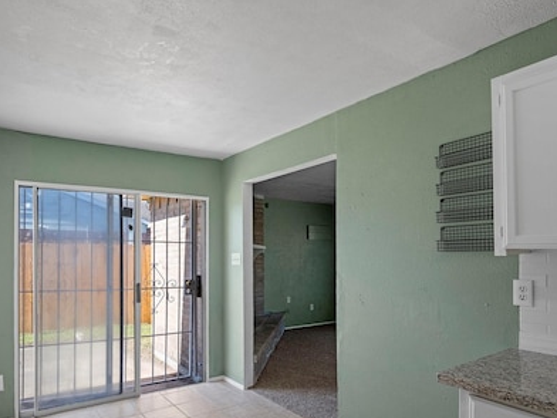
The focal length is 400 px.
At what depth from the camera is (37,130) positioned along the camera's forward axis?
3251mm

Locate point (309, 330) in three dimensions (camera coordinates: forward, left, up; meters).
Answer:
(7.19, -0.52, -2.19)

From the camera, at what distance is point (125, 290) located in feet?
12.1

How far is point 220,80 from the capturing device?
2.51 metres

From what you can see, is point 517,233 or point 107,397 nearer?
point 517,233

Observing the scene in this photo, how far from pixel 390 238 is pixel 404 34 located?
1.18 meters

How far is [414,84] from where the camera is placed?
2.62m

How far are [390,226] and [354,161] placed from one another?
1.83 feet

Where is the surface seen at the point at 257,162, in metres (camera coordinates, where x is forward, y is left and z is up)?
(3.99, 0.22, 0.44)

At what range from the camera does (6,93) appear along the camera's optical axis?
2524 mm

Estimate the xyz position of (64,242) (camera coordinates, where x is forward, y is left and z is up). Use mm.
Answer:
(3389, 1902, -298)

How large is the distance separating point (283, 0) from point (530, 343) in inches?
75.6

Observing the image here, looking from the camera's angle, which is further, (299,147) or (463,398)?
(299,147)

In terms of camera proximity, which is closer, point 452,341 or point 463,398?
point 463,398

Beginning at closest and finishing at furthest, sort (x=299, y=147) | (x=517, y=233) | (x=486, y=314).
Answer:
(x=517, y=233) → (x=486, y=314) → (x=299, y=147)

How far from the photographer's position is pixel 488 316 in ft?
7.14

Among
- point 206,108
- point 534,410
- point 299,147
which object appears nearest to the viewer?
point 534,410

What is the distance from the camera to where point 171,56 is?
218 cm

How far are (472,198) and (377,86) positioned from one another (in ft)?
3.08

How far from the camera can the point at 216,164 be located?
449 cm

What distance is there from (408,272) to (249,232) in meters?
1.93

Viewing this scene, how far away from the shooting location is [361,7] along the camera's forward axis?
188 cm

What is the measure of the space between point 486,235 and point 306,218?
18.7ft
